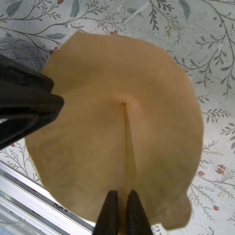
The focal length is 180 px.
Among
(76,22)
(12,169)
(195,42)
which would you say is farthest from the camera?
(12,169)

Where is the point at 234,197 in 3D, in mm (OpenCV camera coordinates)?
(154, 96, 240)

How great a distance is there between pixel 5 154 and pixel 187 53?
0.301 m

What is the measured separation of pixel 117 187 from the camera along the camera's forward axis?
0.114 m

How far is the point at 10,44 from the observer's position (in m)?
0.220

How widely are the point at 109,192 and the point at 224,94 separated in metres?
0.201

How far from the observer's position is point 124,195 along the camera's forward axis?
0.349ft

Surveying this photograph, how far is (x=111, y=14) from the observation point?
0.756 ft

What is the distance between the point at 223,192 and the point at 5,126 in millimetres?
264

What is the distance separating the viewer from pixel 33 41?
10.00 inches

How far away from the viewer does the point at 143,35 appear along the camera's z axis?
0.749 feet

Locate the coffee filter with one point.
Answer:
[113, 136]

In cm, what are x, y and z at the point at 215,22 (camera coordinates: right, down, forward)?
(12.4, -11.2, 21.1)

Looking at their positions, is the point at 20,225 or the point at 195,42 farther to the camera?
the point at 20,225

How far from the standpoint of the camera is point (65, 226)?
0.289 m

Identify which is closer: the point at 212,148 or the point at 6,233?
the point at 212,148

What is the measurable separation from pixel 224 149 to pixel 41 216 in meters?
0.282

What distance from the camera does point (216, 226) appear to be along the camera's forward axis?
24.9 cm
